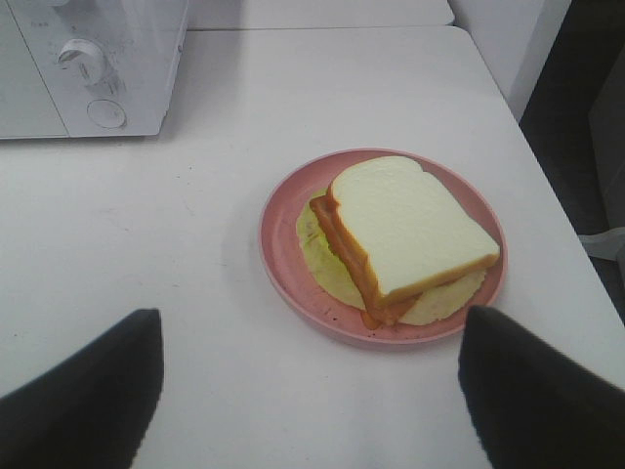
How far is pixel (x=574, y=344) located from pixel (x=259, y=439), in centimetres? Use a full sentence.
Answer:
The straight-line distance between pixel (x=574, y=344) and pixel (x=259, y=439) is 25.4 cm.
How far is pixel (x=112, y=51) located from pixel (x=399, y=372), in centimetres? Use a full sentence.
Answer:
The straight-line distance between pixel (x=112, y=51) and pixel (x=399, y=372) is 36.8 cm.
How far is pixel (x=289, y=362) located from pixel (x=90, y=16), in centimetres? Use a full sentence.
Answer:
The straight-line distance between pixel (x=289, y=362) and pixel (x=90, y=16) is 33.0 cm.
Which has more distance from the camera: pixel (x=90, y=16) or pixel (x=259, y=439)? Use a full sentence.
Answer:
Out of pixel (x=259, y=439) and pixel (x=90, y=16), the one further from the camera is pixel (x=90, y=16).
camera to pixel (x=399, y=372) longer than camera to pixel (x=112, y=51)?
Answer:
no
